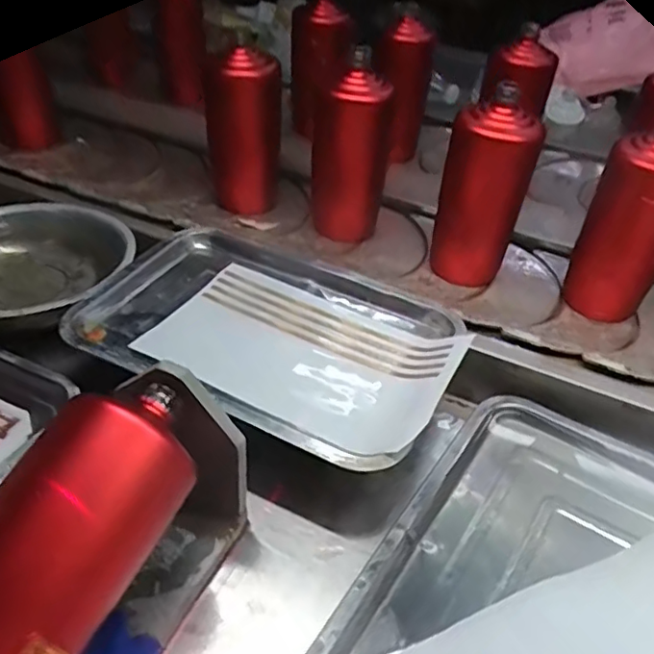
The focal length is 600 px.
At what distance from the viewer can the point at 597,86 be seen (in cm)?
114.3

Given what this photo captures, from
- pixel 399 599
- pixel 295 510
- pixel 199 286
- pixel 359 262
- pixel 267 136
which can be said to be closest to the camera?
pixel 399 599

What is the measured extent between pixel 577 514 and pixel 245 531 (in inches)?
9.97

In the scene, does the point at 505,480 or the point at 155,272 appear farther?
the point at 155,272

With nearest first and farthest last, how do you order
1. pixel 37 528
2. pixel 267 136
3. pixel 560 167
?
1. pixel 37 528
2. pixel 267 136
3. pixel 560 167

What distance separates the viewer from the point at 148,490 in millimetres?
314

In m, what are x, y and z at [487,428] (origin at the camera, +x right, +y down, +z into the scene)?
(0.136, 0.086, 0.508)

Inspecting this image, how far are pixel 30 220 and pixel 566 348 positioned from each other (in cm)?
58.8

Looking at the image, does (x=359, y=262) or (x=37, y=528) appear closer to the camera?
(x=37, y=528)

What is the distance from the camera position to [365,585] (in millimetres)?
386

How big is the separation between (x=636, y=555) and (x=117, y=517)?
0.357m

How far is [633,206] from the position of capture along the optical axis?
0.546 meters

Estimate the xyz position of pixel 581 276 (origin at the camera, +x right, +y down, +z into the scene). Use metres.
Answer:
(0.263, -0.052, 0.618)

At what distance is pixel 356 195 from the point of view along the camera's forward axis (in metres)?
0.700

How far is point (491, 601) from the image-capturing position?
401mm

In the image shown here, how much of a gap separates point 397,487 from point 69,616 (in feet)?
0.822

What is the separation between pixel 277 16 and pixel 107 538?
51.91 inches

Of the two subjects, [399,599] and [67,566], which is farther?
[399,599]

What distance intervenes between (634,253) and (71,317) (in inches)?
20.28

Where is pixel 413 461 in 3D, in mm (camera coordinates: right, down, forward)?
(69, 107, 475)

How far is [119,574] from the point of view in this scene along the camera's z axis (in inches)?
12.09

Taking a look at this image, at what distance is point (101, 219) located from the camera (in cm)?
66.3

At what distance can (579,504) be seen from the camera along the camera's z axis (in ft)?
1.532
